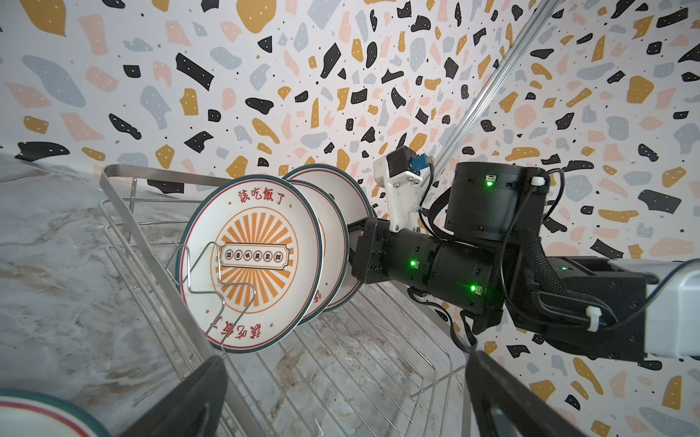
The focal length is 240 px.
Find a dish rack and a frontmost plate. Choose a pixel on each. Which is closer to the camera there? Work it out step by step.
Dish rack: pixel (361, 374), depth ≈ 36.3 cm
Frontmost plate: pixel (256, 216), depth ≈ 28.9 cm
Compare the depths: 28.9 < 36.3
Closer to the camera: frontmost plate
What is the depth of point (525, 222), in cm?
19.5
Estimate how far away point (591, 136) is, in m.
0.597
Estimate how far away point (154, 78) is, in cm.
37.5
